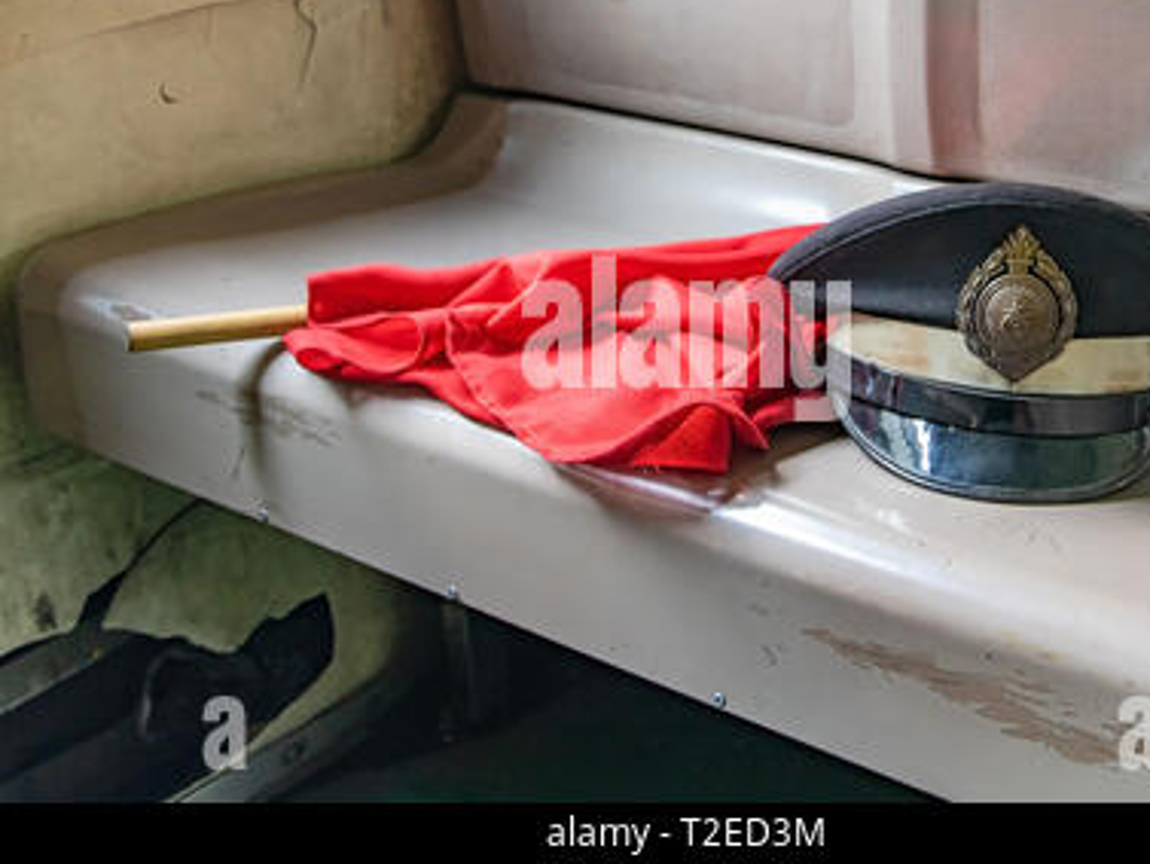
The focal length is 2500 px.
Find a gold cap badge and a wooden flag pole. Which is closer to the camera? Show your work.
Gold cap badge: at (1017, 306), depth ≈ 122.2 cm
Wooden flag pole: at (215, 328), depth ≈ 146.3 cm
Comparison: 122.2 < 146.3
Answer: gold cap badge
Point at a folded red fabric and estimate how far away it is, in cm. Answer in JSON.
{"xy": [581, 343], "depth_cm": 142.3}
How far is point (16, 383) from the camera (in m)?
1.629
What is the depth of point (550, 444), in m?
1.307
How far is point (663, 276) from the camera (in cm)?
147.9
